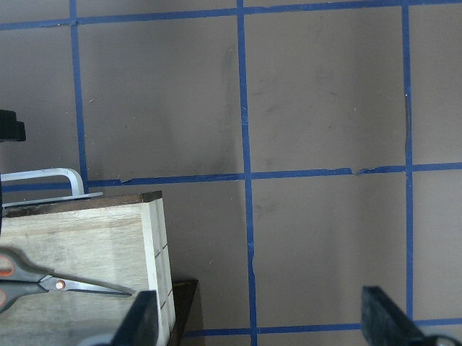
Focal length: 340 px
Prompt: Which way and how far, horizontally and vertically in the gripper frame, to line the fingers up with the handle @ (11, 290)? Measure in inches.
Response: Move 10.3 inches left and 3.7 inches down.

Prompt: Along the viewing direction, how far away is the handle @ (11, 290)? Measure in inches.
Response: Roughly 14.8 inches from the viewpoint.

